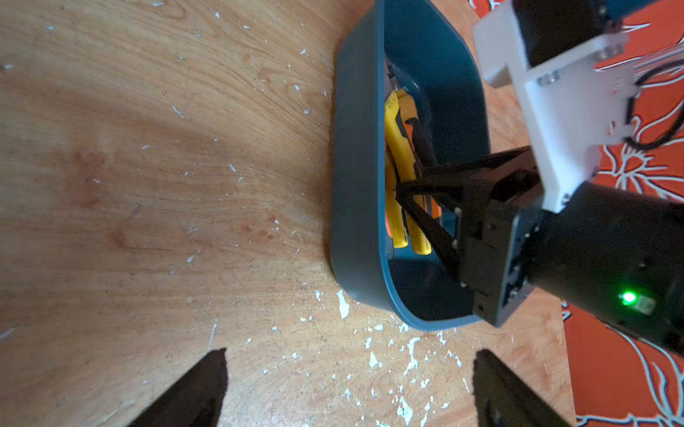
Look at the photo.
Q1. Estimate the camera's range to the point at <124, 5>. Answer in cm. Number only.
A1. 14.1

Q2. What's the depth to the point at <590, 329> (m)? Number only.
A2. 0.604

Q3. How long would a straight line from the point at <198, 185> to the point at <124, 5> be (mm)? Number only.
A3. 93

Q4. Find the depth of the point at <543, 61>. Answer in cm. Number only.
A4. 11.5

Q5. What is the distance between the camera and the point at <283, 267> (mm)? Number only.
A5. 182

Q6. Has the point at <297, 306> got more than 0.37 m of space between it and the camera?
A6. No

